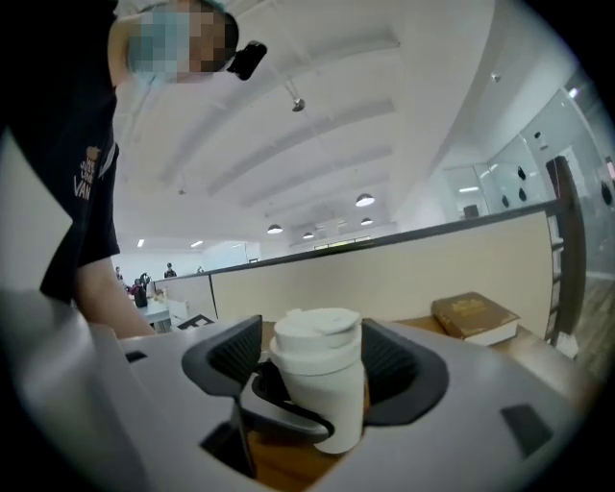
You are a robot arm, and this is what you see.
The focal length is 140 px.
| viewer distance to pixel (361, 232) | 5.8 m |
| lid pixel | (316, 339) |
